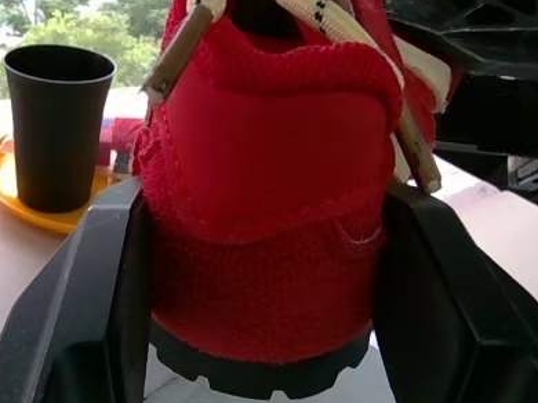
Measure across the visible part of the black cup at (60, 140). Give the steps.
Actual span ≈ 12.3 cm
Endpoints: (60, 46), (60, 211)
Apparent span = 211 − 46 = 165 px
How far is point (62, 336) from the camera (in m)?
0.062
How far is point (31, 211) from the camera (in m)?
0.402
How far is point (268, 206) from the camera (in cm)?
7.5
